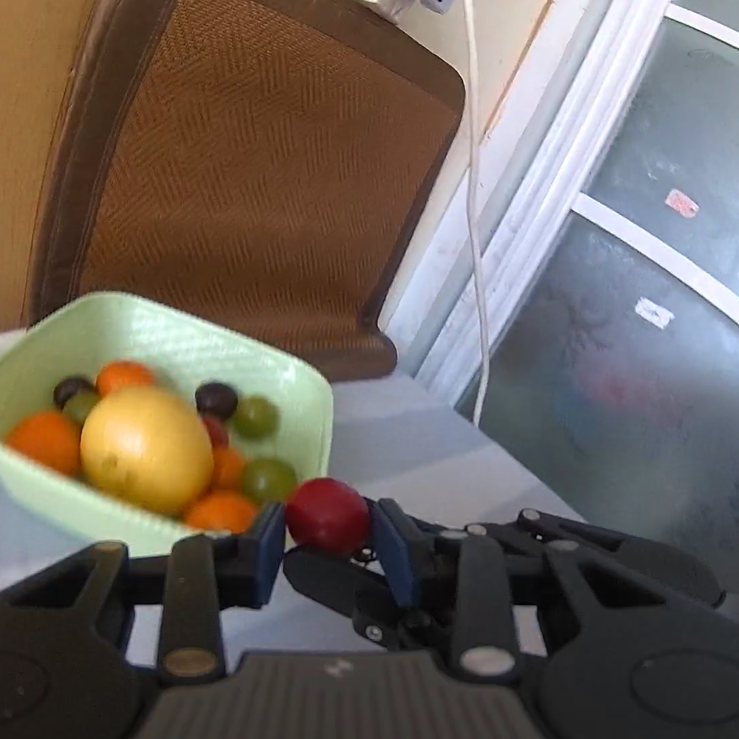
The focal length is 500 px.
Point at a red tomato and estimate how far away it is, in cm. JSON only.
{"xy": [327, 514], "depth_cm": 14.9}
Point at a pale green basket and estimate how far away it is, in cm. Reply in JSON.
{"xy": [102, 328], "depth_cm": 29.4}
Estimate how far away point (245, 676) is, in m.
0.055
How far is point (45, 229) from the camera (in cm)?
27.0
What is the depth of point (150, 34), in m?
0.217
